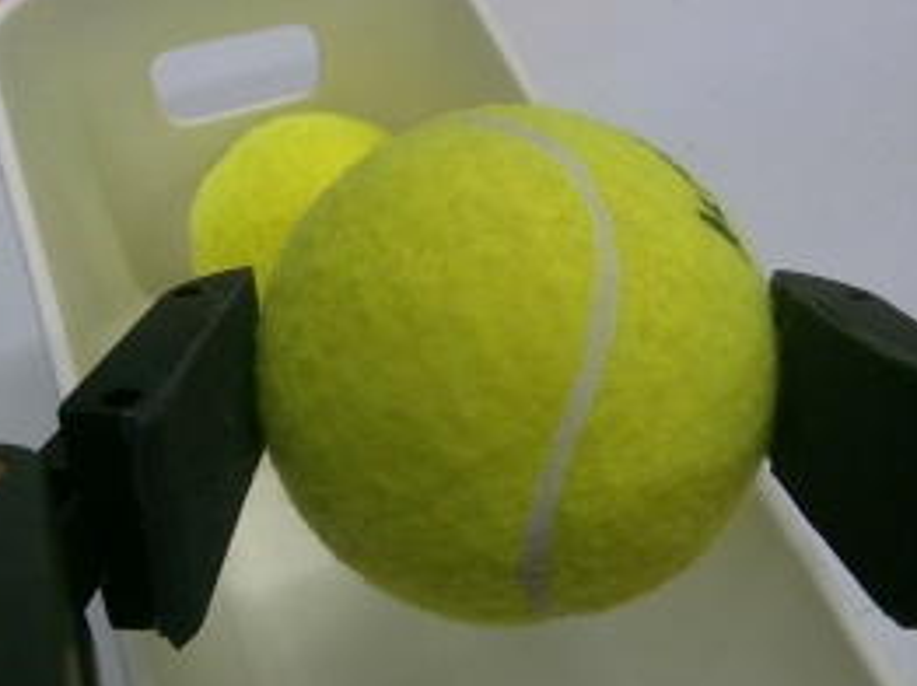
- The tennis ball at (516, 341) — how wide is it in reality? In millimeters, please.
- approx. 55mm
